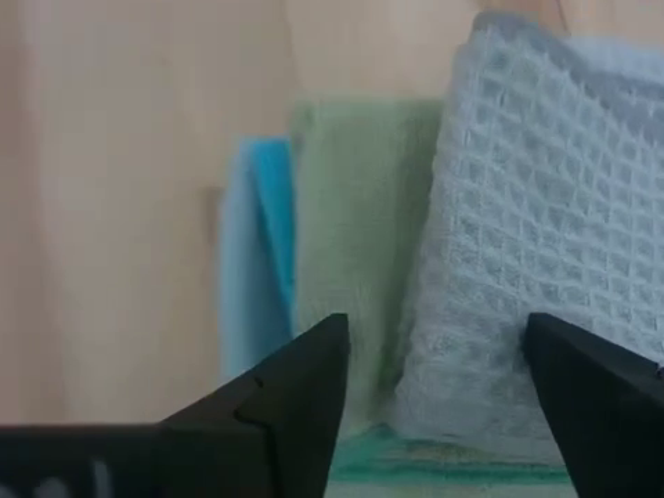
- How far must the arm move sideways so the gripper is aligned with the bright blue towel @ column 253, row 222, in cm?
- 5.4 cm left
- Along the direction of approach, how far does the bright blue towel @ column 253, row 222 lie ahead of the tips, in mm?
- 36 mm
